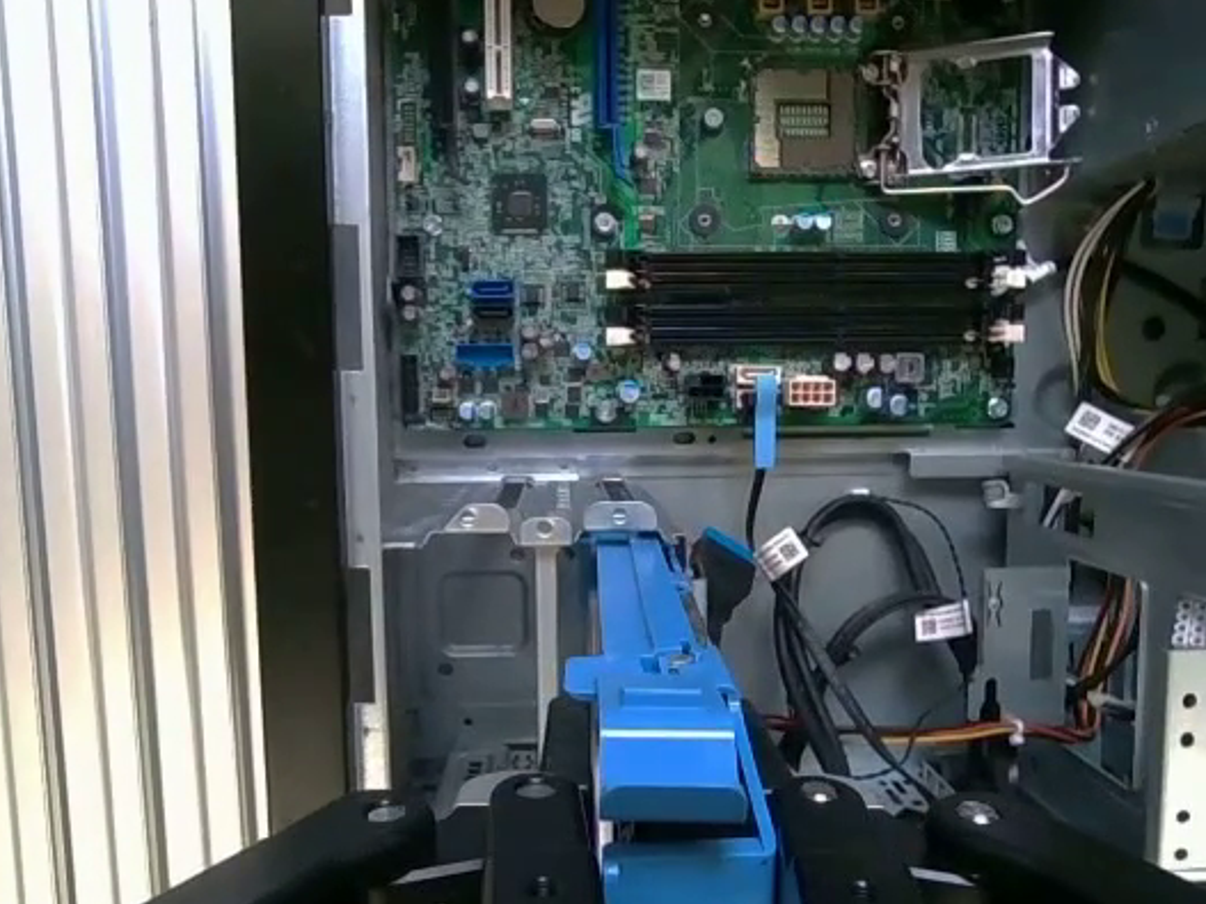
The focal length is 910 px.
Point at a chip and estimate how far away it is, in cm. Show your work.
Pixel: (520, 195)
Edges: (520, 175), (520, 232)
Apparent span = 232 − 175 = 57 px
Actual span ≈ 2.2 cm
Depth = focal length × actual span / apparent span = 910 × 2.2 / 57 = 35.1 cm
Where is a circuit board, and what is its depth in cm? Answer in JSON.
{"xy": [687, 115], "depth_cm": 34.5}
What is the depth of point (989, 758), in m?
0.339
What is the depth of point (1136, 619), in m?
0.348
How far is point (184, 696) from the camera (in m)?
0.375
